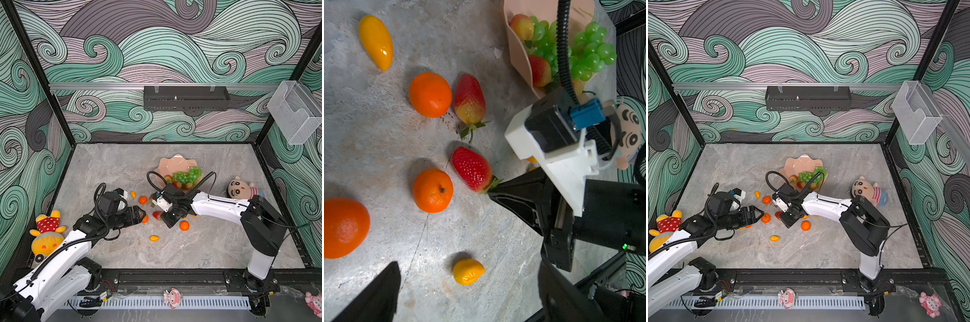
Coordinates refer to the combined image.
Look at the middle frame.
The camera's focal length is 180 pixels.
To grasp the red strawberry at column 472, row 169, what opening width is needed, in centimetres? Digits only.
3.6
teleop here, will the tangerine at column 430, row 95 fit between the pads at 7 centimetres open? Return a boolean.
True
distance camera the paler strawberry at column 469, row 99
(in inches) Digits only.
7.8
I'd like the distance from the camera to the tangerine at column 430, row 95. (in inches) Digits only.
6.8
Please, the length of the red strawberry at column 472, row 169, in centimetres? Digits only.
6.1
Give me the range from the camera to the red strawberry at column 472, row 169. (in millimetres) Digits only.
209
